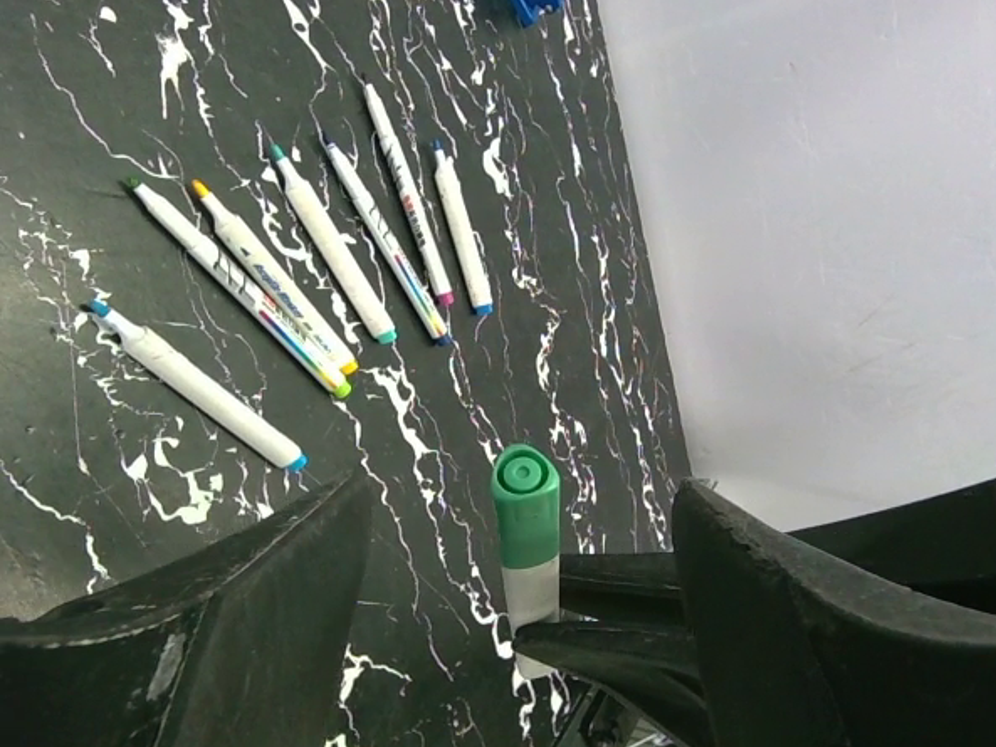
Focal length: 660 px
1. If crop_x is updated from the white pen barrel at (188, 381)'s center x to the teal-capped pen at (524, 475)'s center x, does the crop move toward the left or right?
right
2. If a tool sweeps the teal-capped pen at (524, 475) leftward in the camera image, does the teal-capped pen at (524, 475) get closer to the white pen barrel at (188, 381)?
yes
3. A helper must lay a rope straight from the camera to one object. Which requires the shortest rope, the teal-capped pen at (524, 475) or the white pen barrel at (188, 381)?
the teal-capped pen
